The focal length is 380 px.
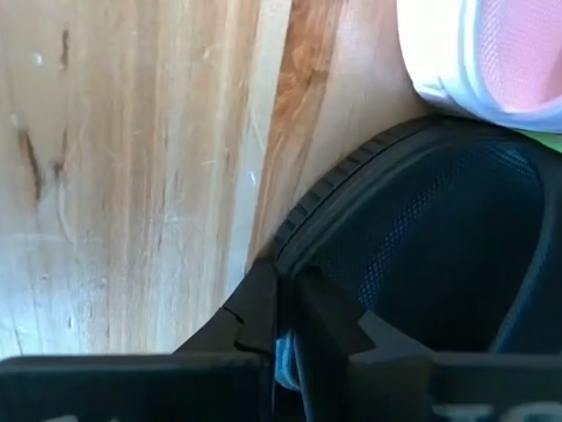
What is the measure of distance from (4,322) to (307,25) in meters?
0.095

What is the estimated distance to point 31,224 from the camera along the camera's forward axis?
71 mm

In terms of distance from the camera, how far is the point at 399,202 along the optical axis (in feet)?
0.363

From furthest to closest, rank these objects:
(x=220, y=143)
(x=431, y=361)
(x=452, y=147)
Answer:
(x=452, y=147) > (x=220, y=143) > (x=431, y=361)

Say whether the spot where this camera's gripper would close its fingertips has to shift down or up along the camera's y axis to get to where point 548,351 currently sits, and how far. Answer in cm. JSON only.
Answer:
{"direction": "down", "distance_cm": 2.4}

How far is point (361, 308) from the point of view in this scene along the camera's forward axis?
7.6 cm

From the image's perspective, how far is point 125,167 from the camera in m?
0.078

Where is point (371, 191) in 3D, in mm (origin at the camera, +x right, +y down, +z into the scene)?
(25, -5, 105)

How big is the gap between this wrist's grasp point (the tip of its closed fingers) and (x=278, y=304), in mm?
28

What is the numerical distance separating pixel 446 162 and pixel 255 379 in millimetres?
98

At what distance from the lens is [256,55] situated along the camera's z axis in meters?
0.086

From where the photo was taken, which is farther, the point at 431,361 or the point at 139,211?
the point at 139,211

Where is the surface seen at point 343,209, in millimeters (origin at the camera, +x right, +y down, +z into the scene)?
(17, 0, 103)

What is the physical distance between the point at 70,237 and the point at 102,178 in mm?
14

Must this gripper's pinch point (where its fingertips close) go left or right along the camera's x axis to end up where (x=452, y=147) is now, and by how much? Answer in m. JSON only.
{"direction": "right", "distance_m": 0.047}

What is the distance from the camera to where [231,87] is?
0.085 metres

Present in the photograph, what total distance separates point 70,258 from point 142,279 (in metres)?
0.018

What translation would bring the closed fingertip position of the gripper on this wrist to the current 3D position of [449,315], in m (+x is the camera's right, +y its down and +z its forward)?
(0.052, 0.014, 0.016)

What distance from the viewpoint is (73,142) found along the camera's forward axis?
7.0 cm

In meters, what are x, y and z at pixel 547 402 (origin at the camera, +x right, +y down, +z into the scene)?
(0.026, 0.019, 0.038)

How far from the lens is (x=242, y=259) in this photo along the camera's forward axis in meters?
0.108

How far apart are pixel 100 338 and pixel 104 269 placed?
20 millimetres

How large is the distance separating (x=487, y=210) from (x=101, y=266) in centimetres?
11.2

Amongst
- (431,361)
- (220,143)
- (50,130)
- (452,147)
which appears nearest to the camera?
(431,361)

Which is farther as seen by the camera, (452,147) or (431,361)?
(452,147)

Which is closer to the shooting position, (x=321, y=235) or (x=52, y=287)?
(x=52, y=287)

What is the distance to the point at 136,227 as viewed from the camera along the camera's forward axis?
0.085 meters
